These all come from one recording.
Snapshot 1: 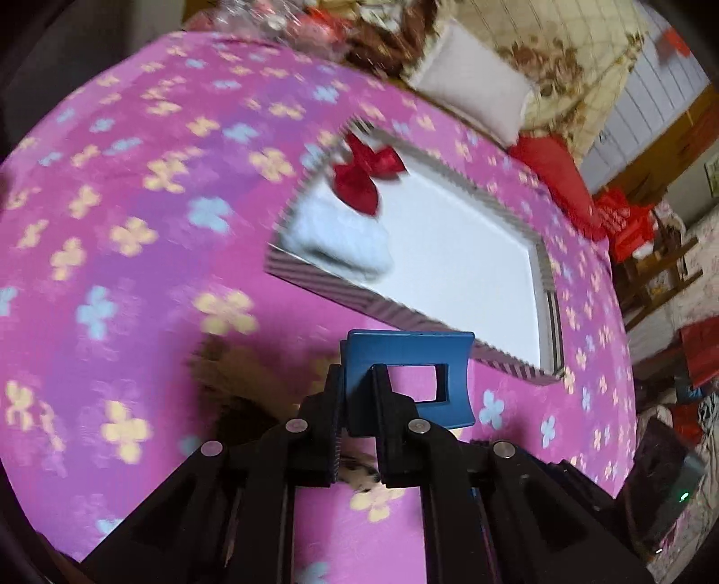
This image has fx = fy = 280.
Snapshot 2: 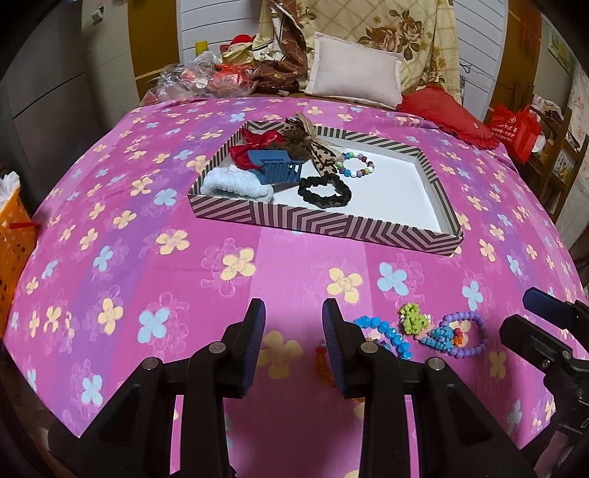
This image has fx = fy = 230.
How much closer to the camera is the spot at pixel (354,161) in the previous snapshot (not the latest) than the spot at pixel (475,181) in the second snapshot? 11.3 cm
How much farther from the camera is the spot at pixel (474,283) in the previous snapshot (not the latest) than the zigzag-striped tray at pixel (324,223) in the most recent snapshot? 5.4 cm
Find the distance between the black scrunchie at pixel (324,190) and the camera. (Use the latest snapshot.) around 30.0 cm
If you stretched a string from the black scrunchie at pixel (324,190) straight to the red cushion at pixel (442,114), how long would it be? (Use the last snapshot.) around 68.4 cm
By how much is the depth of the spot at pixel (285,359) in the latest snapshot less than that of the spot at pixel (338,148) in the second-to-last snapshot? 9.2 cm
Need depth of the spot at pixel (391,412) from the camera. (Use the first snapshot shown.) around 9.1 cm
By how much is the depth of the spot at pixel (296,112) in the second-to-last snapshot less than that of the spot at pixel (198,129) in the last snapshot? 13.0 cm
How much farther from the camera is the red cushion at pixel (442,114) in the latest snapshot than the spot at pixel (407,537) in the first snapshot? 42.1 cm
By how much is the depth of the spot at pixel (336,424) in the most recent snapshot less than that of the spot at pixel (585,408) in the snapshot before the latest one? 16.9 cm
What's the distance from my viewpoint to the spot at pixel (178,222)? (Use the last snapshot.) around 25.7 cm
